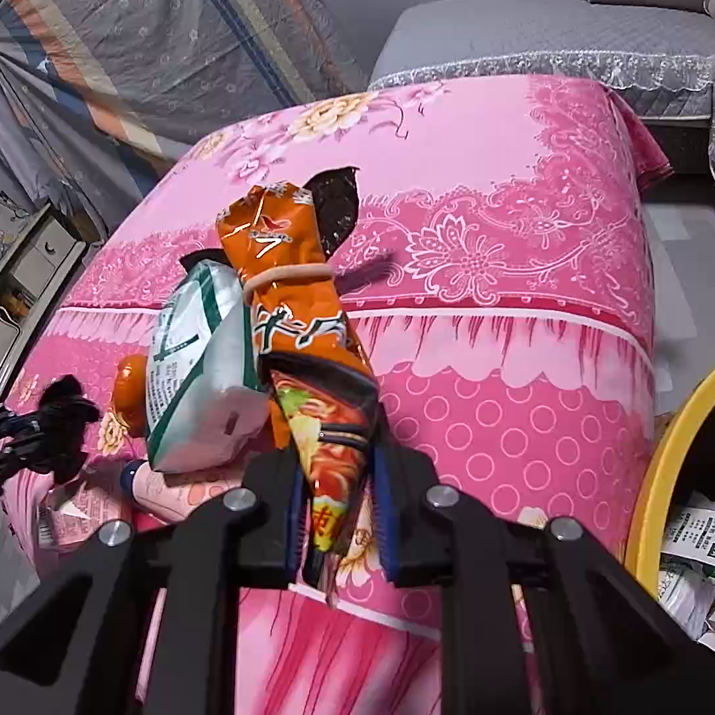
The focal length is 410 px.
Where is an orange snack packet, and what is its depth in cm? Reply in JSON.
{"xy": [304, 340], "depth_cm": 12.3}
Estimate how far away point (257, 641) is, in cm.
16.7
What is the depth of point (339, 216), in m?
0.28
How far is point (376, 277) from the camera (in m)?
0.30
